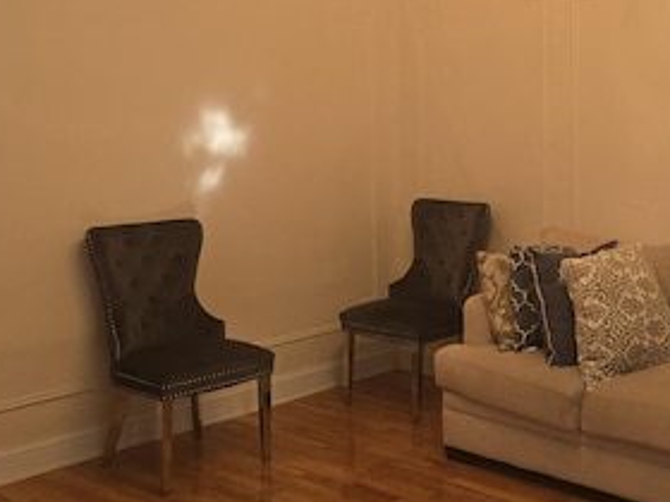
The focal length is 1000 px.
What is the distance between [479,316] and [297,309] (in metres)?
1.32

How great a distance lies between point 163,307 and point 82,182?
24.3 inches

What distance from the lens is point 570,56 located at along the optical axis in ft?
15.2

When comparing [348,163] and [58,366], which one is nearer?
[58,366]

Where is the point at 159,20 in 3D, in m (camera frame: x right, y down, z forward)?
(-0.76, -1.03, 4.55)

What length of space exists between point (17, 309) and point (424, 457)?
5.76 ft

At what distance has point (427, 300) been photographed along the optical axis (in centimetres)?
508

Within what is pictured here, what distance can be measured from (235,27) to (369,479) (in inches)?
86.1

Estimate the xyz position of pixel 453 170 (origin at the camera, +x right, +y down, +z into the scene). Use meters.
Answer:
(0.63, -0.43, 5.31)

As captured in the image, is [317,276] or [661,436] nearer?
[661,436]

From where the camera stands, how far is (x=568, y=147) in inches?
186

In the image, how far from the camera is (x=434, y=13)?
5.26 meters

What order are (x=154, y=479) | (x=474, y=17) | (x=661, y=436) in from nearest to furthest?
(x=661, y=436) < (x=154, y=479) < (x=474, y=17)

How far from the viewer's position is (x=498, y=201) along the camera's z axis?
16.7ft

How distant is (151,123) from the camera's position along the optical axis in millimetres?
4574

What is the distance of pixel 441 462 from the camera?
424 centimetres

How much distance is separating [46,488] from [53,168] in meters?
1.27

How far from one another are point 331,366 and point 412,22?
1.91 m

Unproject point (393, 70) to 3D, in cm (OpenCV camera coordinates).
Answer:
(33, -100, 550)

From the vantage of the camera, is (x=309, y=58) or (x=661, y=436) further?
(x=309, y=58)

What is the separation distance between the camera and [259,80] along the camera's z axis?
4.95 meters

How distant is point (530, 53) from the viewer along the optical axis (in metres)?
4.82

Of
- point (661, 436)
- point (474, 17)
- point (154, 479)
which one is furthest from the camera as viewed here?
point (474, 17)
